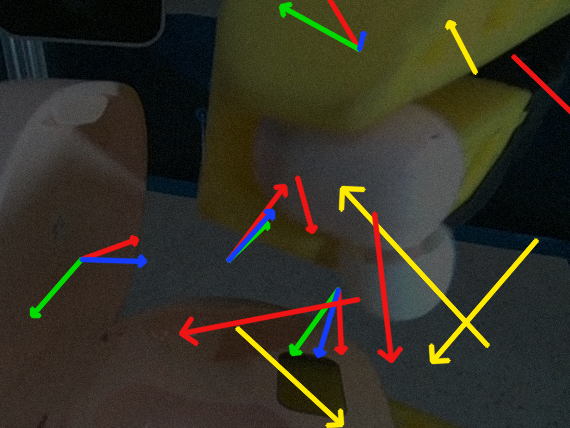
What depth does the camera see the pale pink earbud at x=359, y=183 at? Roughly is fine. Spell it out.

Five centimetres

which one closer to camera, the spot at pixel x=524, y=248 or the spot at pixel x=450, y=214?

The spot at pixel x=450, y=214

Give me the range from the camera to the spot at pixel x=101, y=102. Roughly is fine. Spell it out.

Seven centimetres

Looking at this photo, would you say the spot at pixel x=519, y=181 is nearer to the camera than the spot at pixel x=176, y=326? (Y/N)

N

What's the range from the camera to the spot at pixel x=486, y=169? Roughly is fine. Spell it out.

Ten centimetres

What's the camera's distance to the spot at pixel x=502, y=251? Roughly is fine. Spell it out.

Sixty-three centimetres

